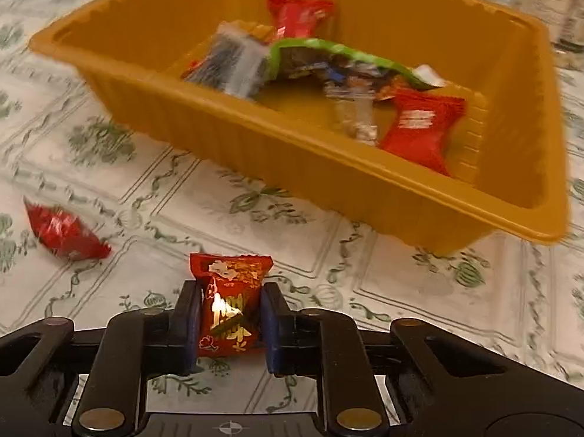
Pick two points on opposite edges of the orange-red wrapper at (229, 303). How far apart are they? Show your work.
Physical size ≈ 3.3 cm
Endpoints: (227, 355), (231, 256)
Apparent size = √((231 − 227)² + (355 − 256)²) = 99 px
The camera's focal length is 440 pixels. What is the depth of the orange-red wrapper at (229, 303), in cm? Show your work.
Depth = focal length × physical size / apparent size = 440 × 3.3 / 99 = 14.7 cm
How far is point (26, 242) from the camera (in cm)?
19.5
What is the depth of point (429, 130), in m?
0.208
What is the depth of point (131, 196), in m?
0.218
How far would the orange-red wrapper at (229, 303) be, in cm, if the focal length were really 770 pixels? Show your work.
Depth = focal length × physical size / apparent size = 770 × 3.3 / 99 = 25.7 cm
